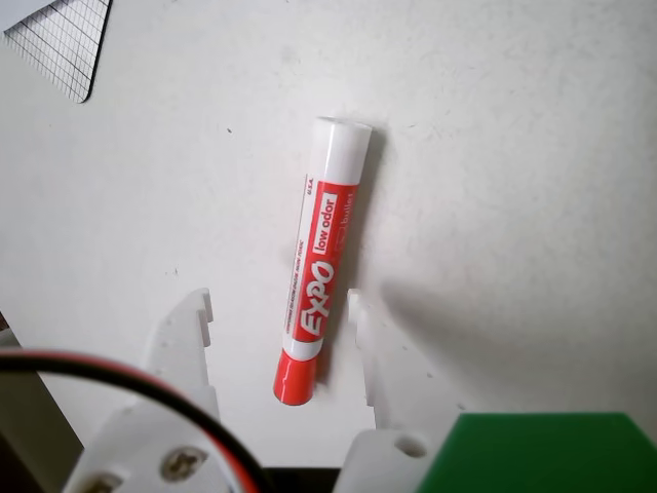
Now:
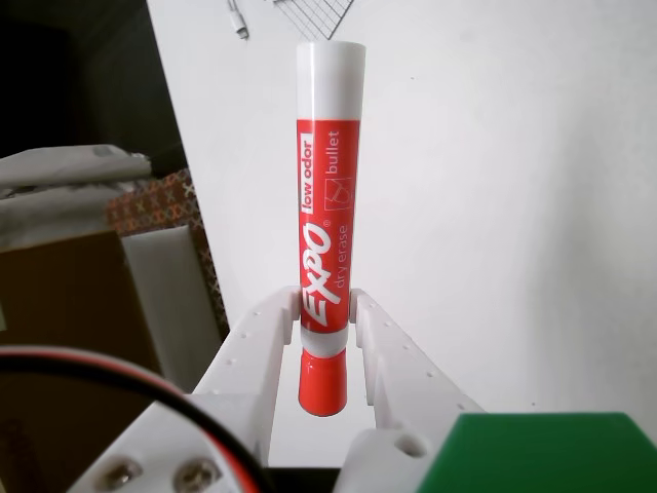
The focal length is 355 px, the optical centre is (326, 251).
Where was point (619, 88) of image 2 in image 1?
[522, 121]
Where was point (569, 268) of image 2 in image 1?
[497, 388]
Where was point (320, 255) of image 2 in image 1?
moved
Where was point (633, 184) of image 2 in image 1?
[569, 269]
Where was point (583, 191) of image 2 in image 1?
[495, 283]
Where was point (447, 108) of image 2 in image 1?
[271, 173]
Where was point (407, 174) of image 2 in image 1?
[246, 269]
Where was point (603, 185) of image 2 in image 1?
[522, 273]
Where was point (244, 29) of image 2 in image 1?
out of view
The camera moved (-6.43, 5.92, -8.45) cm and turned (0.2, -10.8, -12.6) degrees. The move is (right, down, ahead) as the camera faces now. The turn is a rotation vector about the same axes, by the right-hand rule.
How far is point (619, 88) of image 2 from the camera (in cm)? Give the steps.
Same point in image 1: (522, 121)
Lens distortion: small
Corrected for the turn = (522, 121) rotated by (-0.2, 10.8, 12.6) degrees = (649, 164)
Disparity in y = 164 - 88 = 76 px
Pixels from centre = 164 - 251 = -87 px
Depth = (focal length * move down - pixels from centre * move ahead) / disparity = (355 * 5.92 - (-87) * (-8.45)) / 76 = (2101.6 - 735.15) / 76 = 1366.45 / 76 = 18.0 cm
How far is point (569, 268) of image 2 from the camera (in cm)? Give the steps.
Same point in image 1: (497, 388)
Lens distortion: small
Corrected for the turn = (497, 388) rotated by (-0.2, 10.8, 12.6) degrees = (548, 450)
Disparity in y = 450 - 268 = 182 px
Pixels from centre = 450 - 251 = 199 px
Depth = (focal length * move down - pixels from centre * move ahead) / disparity = (355 * 5.92 - 199 * (-8.45)) / 182 = (2101.6 - (-1681.55)) / 182 = 3783.15 / 182 = 20.8 cm
